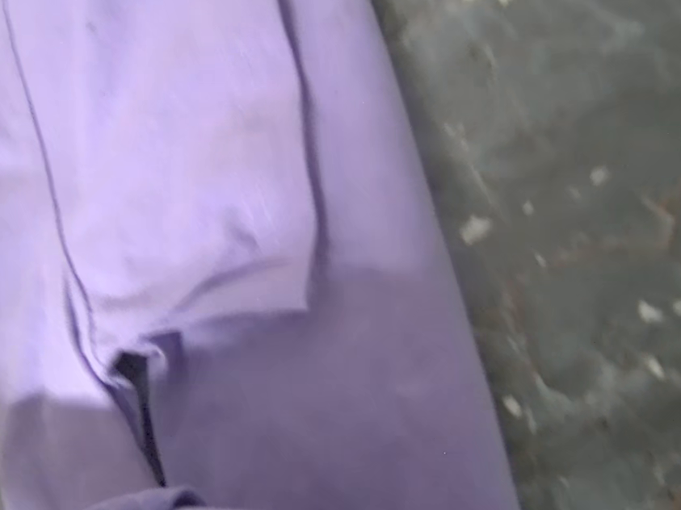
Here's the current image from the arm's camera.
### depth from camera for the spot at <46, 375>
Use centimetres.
I'd say 19.7 cm.

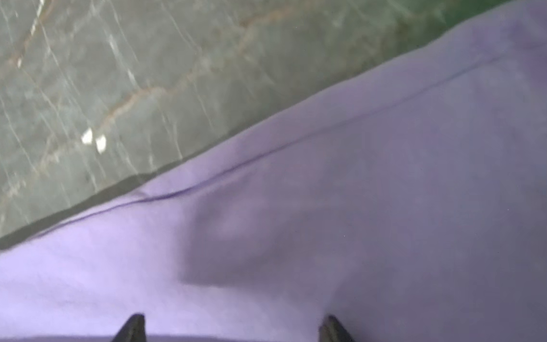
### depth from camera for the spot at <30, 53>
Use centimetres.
I'd say 12.5 cm.

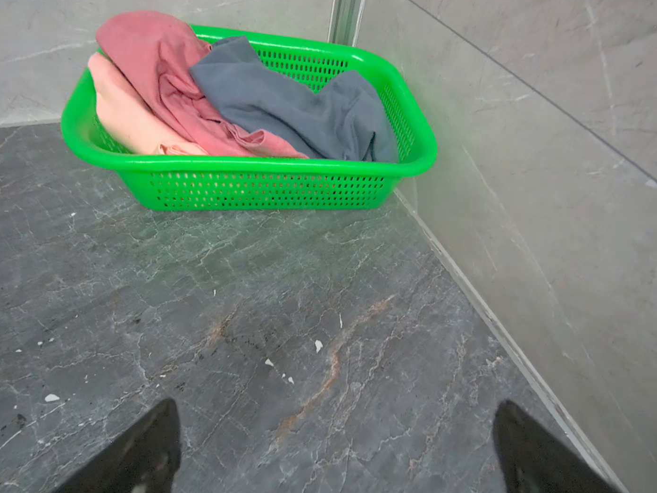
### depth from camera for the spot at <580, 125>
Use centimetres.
I'd say 27.4 cm.

